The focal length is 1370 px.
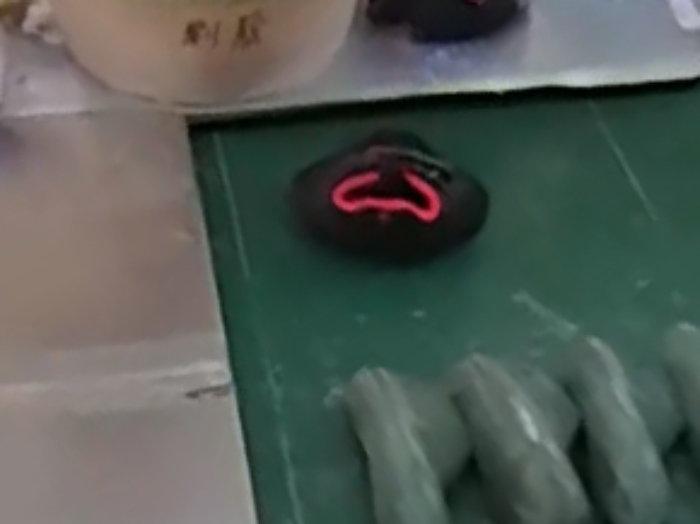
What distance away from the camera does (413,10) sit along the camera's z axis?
1.155 m

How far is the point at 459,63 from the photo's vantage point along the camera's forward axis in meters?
1.142

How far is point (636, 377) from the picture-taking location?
872 millimetres

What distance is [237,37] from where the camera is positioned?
1.030m

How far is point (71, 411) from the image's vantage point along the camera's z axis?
86.2 centimetres

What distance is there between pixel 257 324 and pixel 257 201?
130 mm

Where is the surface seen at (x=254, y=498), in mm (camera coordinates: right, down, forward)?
(-57, 140, 812)

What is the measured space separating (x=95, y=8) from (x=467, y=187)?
321 mm

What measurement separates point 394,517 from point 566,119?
444mm

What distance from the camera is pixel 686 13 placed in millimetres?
1184

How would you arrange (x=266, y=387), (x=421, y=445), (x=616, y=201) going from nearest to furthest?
1. (x=421, y=445)
2. (x=266, y=387)
3. (x=616, y=201)

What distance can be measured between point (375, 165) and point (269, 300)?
0.406 feet

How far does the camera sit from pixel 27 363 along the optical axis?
89.8cm

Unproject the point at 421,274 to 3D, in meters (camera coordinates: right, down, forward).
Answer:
(0.052, 0.009, 1.005)

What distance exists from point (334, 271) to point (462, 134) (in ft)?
0.582

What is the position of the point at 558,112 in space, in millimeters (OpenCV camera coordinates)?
(170, -122, 1123)

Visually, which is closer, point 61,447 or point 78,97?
point 61,447

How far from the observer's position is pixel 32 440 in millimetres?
846

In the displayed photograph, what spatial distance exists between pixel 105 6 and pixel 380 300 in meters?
0.316

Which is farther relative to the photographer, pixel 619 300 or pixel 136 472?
pixel 619 300

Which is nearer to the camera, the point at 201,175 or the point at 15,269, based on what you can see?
the point at 15,269

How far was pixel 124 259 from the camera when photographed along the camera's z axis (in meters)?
0.983

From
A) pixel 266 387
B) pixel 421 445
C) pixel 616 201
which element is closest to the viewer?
pixel 421 445
